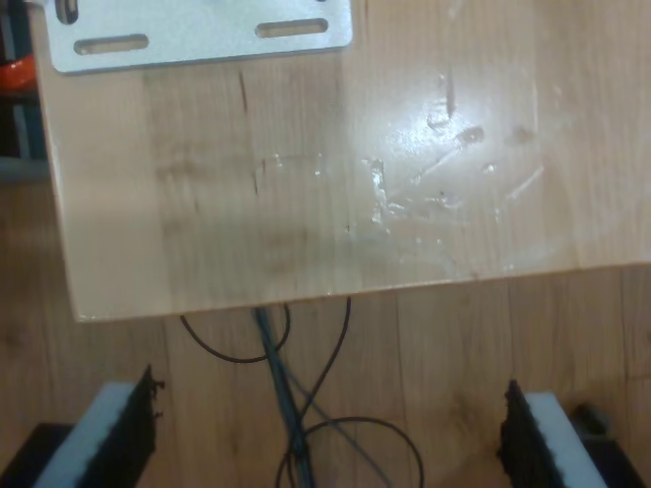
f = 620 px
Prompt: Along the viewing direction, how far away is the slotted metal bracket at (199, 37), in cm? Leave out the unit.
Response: 26.5

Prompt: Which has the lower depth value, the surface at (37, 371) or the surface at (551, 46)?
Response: surface at (551, 46)

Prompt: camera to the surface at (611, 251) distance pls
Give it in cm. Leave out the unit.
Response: 29.4

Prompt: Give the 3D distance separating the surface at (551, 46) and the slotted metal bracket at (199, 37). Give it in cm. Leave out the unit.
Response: 15.7

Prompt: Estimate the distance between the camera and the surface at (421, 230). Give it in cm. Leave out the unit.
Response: 28.7

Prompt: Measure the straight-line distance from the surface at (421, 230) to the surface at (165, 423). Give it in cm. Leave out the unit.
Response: 81.5

